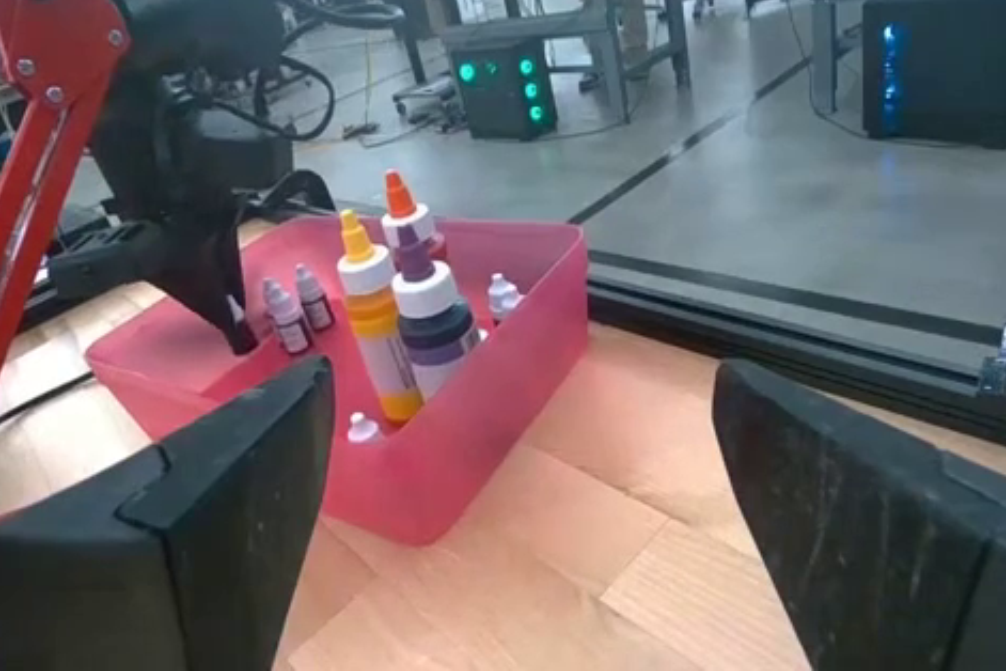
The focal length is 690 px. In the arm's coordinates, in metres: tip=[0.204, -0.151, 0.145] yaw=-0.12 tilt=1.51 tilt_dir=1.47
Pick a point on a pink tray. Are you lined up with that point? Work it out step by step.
Pink tray: pixel (404, 486)
Spot straight below the gripper: below the picture
Error right in the picture ≈ -0.069 m
Error up in the picture ≈ 0.129 m
Picture right, in the arm's axes = (cos(yaw), sin(yaw)) = (cos(-0.12), sin(-0.12)) = (0.993, -0.120)
Picture up, in the arm's axes = (-sin(yaw), cos(yaw)) = (0.120, 0.993)
Move = error right × picture right + error up × picture up = -0.069 × (0.993, -0.120) + 0.129 × (0.120, 0.993) = (-0.053, 0.136) m
New position = tip + move = (0.204, -0.151) + (-0.053, 0.136) = (0.151, -0.015) m
Length of the move = √((-0.053)² + 0.136²) = 0.146 m
Lined up (within 0.02 m)? 0.146 ≥ 0.02, so no
